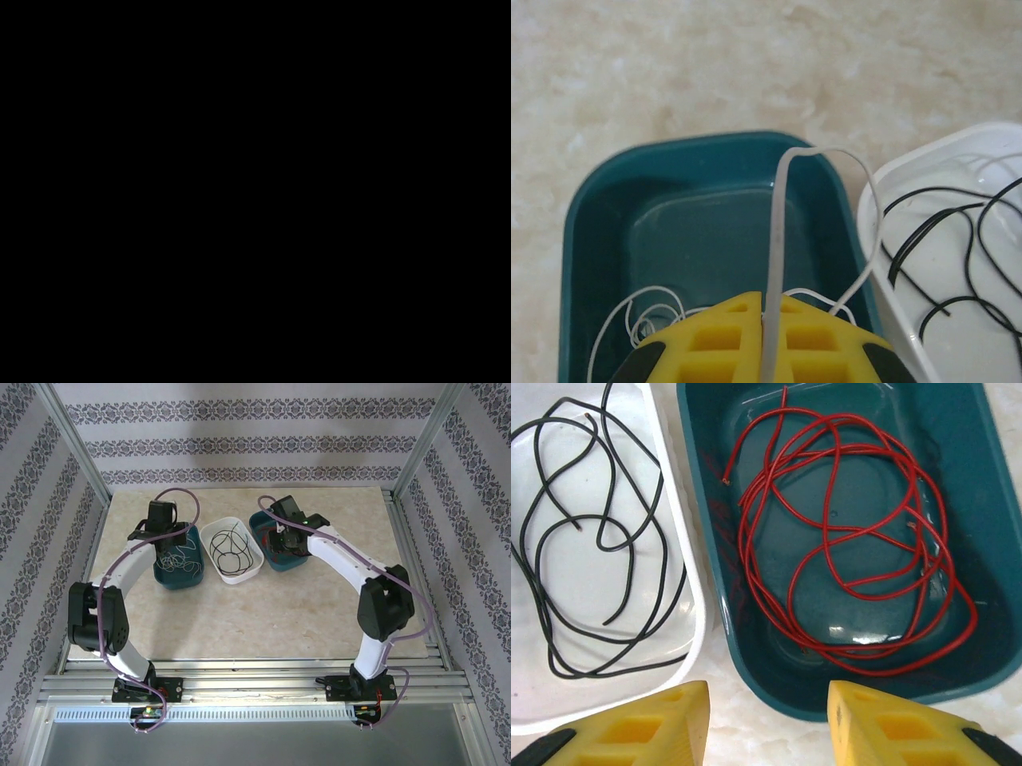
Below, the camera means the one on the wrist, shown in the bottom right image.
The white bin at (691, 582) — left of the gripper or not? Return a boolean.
True
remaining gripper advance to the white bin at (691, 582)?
Approx. 0.088 m.
